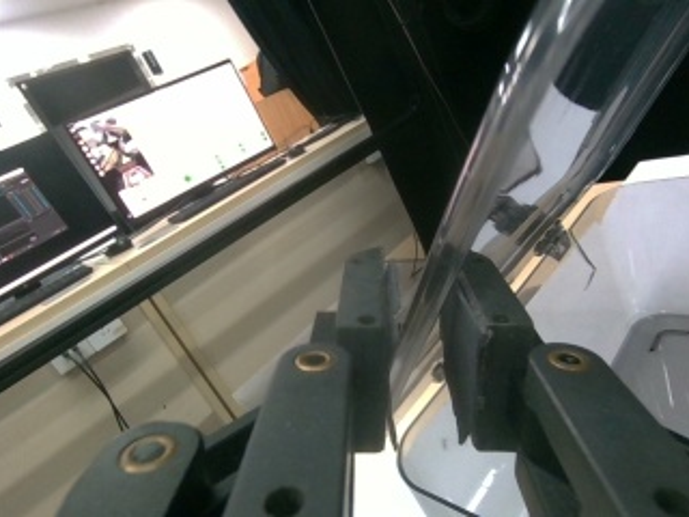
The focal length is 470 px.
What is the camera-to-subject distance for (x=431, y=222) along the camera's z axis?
1437 mm

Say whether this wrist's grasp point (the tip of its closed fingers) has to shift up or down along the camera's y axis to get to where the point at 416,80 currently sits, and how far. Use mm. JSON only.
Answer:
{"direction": "up", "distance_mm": 510}

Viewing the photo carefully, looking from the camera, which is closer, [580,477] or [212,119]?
[580,477]

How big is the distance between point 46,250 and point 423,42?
4.050ft

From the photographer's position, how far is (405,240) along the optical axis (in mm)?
1836

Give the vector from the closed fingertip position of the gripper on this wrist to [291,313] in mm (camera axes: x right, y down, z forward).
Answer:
(-186, 173, 1432)

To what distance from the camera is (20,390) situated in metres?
1.07

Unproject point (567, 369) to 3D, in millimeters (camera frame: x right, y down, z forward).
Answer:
(33, 16, 67)

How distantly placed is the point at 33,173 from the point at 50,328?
0.74 m

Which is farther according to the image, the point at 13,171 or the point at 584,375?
the point at 13,171

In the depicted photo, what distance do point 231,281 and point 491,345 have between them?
1384 millimetres

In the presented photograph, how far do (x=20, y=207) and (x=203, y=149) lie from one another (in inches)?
21.98

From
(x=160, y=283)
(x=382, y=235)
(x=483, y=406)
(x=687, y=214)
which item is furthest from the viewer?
(x=382, y=235)

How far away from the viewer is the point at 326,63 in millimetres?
1740

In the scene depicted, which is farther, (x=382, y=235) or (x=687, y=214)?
(x=382, y=235)

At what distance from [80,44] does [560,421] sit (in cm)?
451.7

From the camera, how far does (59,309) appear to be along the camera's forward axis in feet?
3.65

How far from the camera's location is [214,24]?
14.169ft

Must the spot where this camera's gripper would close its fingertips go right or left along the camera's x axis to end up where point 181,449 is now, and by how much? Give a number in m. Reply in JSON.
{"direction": "left", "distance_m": 0.036}

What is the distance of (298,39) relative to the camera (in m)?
1.76

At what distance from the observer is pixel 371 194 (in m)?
1.71

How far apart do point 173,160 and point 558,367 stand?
165.6cm

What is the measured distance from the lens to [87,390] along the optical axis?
1.15 meters

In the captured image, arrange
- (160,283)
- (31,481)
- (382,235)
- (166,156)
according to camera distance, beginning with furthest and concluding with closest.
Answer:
(382,235) > (166,156) > (31,481) > (160,283)

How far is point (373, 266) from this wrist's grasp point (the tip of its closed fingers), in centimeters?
1.4

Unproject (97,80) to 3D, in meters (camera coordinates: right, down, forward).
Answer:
(-1.915, -1.384, 3.714)

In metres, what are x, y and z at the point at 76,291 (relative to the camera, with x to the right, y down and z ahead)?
(-0.632, 0.079, 1.131)
